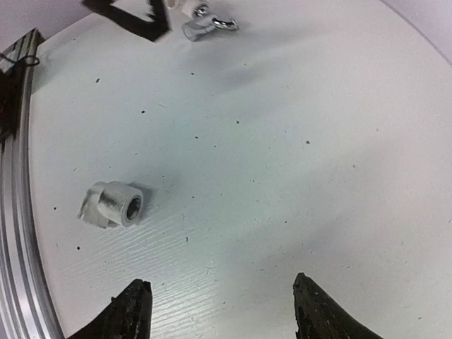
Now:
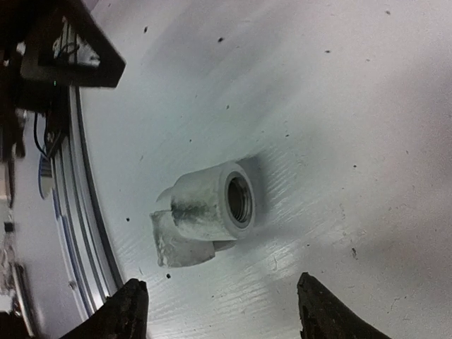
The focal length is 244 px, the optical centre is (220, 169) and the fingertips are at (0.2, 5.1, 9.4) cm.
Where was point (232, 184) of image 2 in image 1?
[134, 200]
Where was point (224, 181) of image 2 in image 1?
[131, 197]
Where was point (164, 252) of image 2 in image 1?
[84, 211]
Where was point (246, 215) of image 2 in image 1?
[134, 215]
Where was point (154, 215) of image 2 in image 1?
[90, 190]
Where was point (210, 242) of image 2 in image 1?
[108, 220]
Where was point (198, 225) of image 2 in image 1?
[109, 209]
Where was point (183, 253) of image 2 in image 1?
[93, 217]
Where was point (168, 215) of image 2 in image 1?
[97, 195]
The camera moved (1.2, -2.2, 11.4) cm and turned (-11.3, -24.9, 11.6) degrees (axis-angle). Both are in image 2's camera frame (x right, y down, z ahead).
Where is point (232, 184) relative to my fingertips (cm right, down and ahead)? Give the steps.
Same point in image 1: (134, 200)
Lens distortion: too large to triangulate
Depth by eye ~ 11.7 cm
Right of the camera = (x - centre x) * depth / focal length = (232 - 220) * 11.7 / 244 = 0.6 cm
Down from the camera = (y - centre y) * depth / focal length = (184 - 169) * 11.7 / 244 = 0.7 cm
From the fingertips = (right, down, depth) - fingertips = (0.6, 0.7, 11.7) - (0.2, 5.1, 9.4) = (0.4, -4.4, 2.3) cm
Would closing now pinch that exact spot? no
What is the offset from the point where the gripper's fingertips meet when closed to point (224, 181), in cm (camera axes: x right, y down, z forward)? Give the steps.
Same point in image 1: (131, 197)
Lens distortion: too large to triangulate
Depth by eye ~ 10.9 cm
Right of the camera = (x - centre x) * depth / focal length = (224 - 220) * 10.9 / 244 = 0.2 cm
Down from the camera = (y - centre y) * depth / focal length = (181 - 169) * 10.9 / 244 = 0.5 cm
From the fingertips = (right, down, depth) - fingertips = (0.2, 0.5, 10.9) - (0.2, 5.1, 9.4) = (0.0, -4.6, 1.5) cm
Would closing now pinch that exact spot? no
